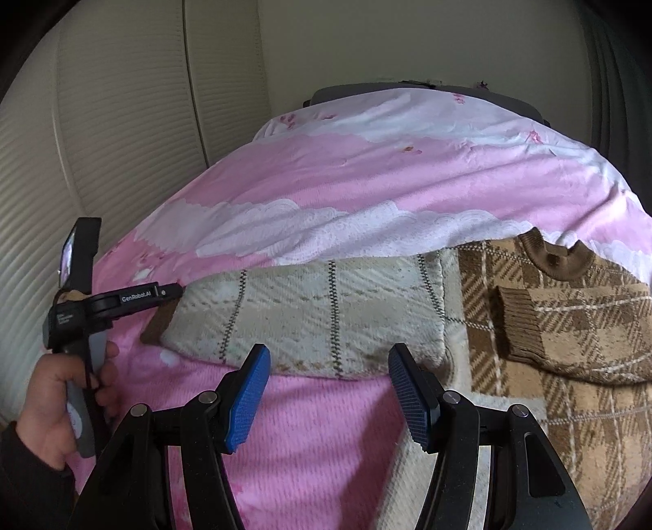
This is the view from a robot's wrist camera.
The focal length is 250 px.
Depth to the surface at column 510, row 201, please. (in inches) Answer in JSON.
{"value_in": 12.0}
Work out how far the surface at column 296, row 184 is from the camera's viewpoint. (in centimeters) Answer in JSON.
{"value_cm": 42.2}
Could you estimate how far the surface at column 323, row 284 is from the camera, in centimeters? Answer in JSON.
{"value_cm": 26.0}
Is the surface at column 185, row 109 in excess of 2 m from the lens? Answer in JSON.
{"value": false}
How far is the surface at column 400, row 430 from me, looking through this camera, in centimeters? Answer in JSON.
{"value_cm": 14.9}
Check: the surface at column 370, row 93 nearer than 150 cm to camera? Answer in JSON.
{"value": true}
